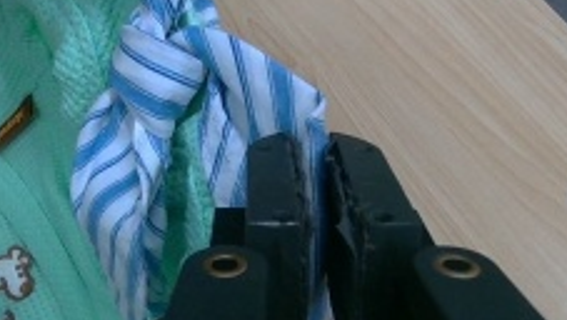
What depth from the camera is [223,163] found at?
97 millimetres

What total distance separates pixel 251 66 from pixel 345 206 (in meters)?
0.03

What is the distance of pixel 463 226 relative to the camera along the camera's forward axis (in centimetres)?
26.9

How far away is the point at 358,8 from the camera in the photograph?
313mm

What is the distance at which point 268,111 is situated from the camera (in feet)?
0.31

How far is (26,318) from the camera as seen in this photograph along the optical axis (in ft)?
0.66

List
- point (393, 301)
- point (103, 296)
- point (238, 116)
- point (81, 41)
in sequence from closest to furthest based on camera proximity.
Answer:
point (393, 301) → point (238, 116) → point (81, 41) → point (103, 296)

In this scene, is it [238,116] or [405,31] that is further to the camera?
[405,31]

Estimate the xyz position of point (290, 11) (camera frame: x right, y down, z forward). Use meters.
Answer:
(0.004, -0.082, 0.299)

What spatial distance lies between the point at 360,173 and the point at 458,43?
26.1 cm

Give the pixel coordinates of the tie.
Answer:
(161,96)

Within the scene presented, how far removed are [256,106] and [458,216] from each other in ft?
0.66

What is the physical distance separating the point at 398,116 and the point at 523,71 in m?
0.09

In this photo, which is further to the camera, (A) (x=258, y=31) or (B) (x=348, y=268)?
(A) (x=258, y=31)

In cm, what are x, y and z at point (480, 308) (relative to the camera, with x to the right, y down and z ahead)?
(2.2, 1.7, 6.2)

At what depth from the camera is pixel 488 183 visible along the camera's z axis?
284mm

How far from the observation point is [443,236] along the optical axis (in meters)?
0.26

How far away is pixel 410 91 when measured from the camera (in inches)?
11.67
